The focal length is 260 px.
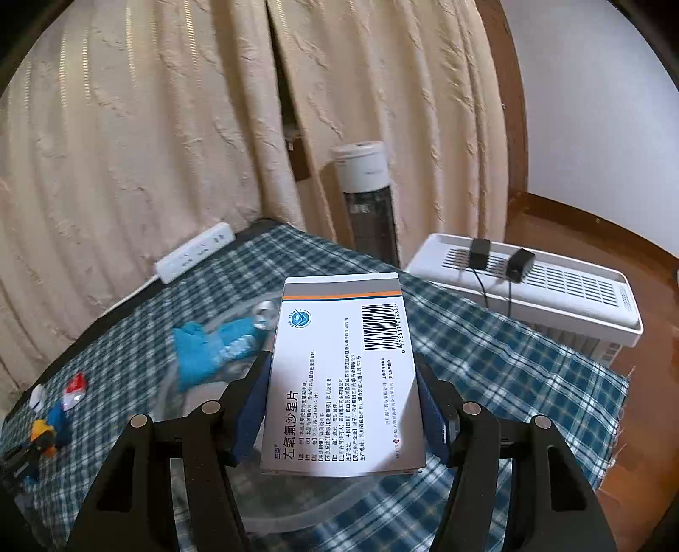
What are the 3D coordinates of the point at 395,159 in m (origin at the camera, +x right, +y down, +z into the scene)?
(0.154, -0.350, 0.645)

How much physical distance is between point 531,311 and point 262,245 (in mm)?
505

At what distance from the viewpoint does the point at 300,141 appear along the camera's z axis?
0.532 meters

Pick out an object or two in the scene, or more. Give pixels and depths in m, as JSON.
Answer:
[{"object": "blue packet", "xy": [208, 348], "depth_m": 0.203}, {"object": "white medicine box", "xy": [342, 382], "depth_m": 0.101}, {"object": "white heater", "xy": [535, 285], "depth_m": 0.400}, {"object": "tall white-topped appliance", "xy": [367, 200], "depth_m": 0.569}]

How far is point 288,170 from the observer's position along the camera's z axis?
49.9 cm

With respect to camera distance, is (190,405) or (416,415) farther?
(190,405)

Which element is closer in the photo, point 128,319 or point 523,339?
point 523,339

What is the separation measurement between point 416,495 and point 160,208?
0.591m

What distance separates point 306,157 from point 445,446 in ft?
1.989

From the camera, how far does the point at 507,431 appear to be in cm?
6.2

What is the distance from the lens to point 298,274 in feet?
1.167

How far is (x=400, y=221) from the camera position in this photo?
71.4 centimetres

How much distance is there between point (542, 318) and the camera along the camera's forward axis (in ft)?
1.201

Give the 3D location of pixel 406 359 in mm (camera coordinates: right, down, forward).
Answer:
(28, 30, 106)

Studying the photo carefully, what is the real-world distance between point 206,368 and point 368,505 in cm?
16.9

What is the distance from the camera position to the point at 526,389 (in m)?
0.152

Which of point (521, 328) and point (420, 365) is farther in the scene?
point (521, 328)

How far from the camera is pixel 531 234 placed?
158.4cm
